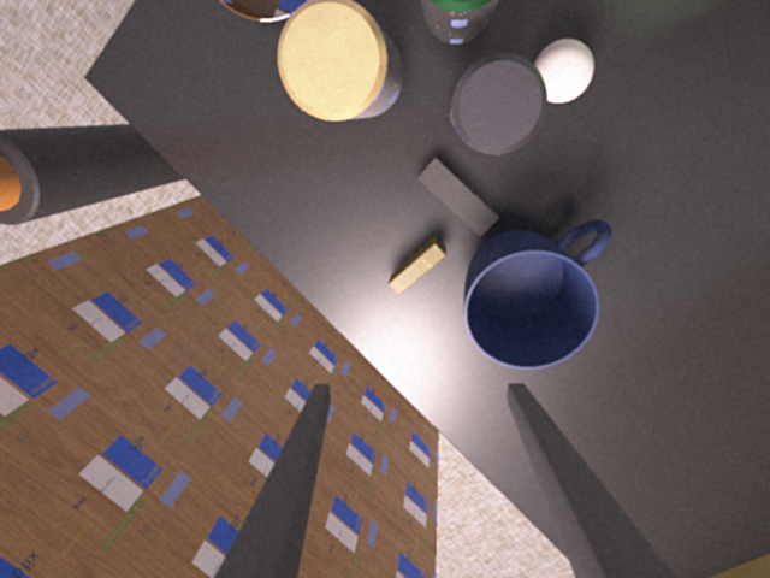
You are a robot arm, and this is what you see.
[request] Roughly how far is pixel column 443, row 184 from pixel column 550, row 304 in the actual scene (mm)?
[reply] 153
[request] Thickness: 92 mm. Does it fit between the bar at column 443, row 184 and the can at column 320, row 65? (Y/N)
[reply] N.
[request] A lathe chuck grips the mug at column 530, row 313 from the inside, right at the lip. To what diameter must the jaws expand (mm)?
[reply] 96
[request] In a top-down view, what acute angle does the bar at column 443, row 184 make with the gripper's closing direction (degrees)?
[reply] 42
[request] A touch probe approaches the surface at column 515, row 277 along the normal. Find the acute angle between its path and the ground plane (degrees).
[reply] 90
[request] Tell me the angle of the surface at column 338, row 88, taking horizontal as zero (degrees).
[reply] 0
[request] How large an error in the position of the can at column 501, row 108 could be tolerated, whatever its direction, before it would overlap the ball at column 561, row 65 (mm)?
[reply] 13
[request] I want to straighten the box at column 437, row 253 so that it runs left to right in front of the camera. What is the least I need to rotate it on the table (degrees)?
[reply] 44
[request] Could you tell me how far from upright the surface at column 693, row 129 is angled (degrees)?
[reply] 90
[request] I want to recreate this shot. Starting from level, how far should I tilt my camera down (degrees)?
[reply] 67
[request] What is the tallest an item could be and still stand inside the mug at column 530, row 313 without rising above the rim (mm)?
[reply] 80
